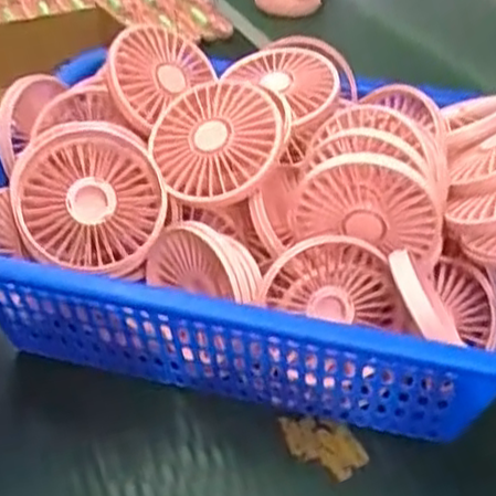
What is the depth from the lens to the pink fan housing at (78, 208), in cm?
46.4
